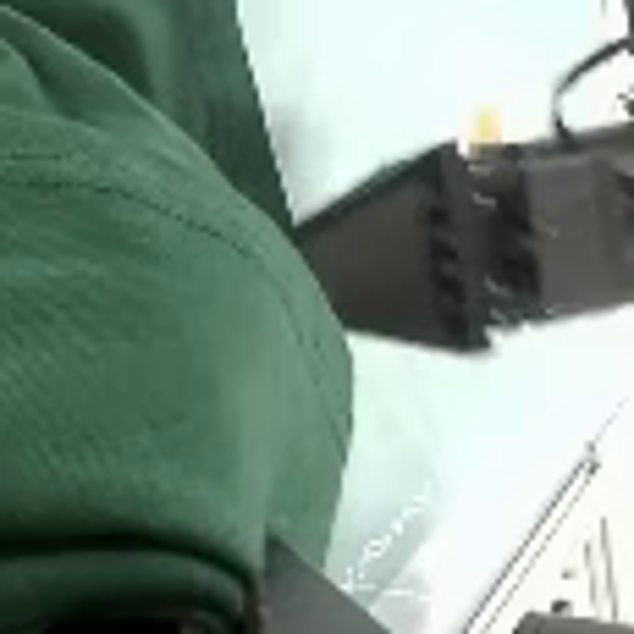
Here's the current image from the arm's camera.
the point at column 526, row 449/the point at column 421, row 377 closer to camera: the point at column 421, row 377
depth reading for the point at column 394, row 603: 53 centimetres
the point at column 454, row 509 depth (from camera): 58 centimetres
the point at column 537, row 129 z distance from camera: 66 centimetres
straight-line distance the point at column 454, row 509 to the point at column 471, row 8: 22 centimetres
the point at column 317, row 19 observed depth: 48 centimetres
